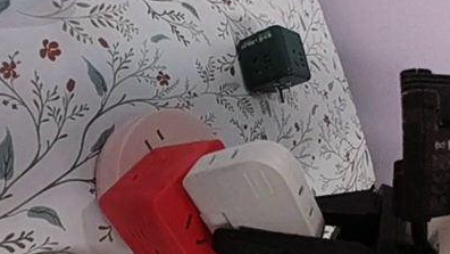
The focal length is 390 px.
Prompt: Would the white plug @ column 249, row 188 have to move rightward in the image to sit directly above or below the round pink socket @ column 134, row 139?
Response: no

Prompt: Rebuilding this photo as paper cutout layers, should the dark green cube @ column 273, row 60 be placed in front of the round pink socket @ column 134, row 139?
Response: no

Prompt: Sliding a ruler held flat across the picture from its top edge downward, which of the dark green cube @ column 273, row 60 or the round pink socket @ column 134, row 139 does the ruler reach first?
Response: the dark green cube

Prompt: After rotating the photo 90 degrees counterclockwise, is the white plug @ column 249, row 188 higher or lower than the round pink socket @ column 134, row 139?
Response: higher

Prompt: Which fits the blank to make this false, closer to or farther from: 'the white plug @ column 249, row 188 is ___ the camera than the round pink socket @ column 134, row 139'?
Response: farther from

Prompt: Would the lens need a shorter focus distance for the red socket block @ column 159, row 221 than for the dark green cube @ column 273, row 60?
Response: yes

